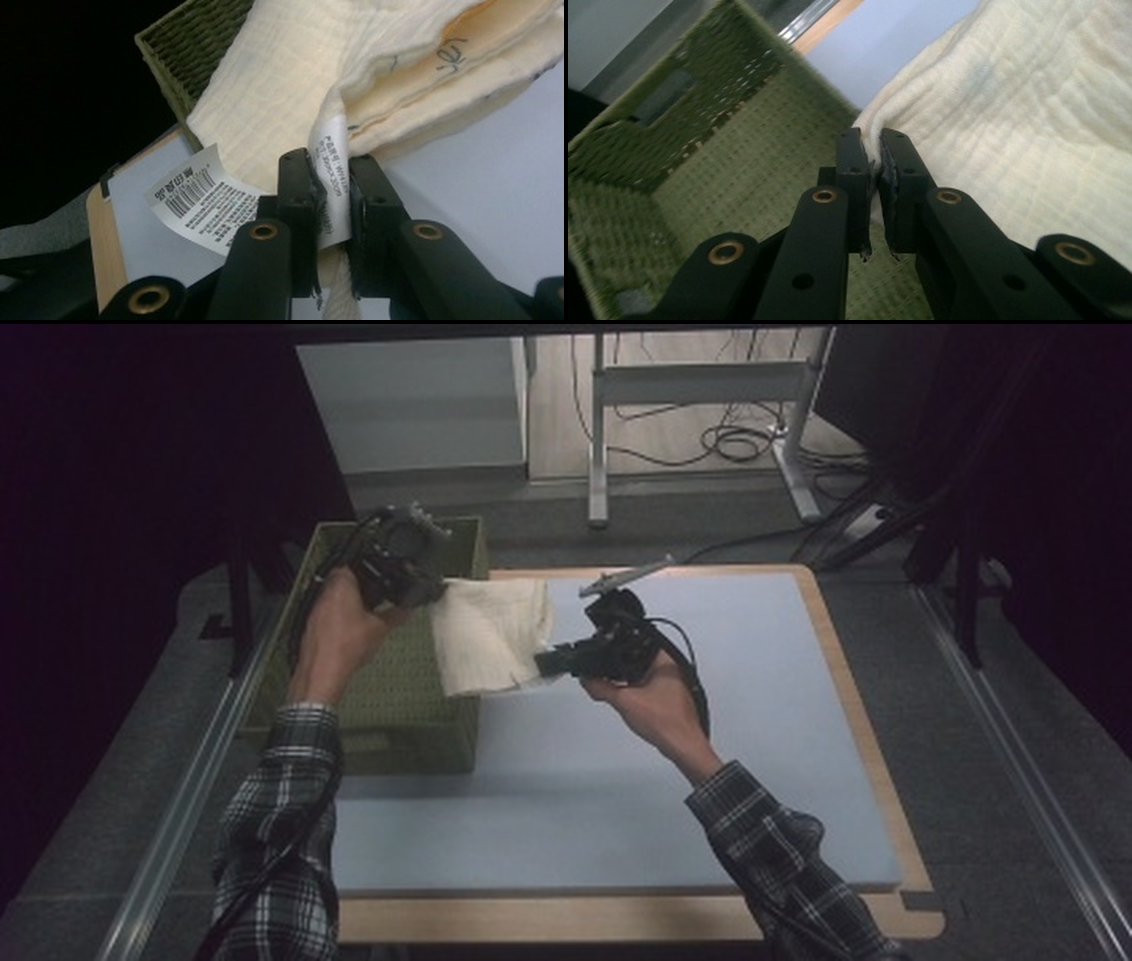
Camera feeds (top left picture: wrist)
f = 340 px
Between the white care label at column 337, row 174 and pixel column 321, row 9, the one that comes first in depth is the white care label at column 337, row 174.
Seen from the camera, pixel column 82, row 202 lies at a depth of 55.4 inches.
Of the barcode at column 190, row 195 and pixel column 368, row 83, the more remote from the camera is the barcode at column 190, row 195.
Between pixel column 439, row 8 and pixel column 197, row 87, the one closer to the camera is pixel column 439, row 8.
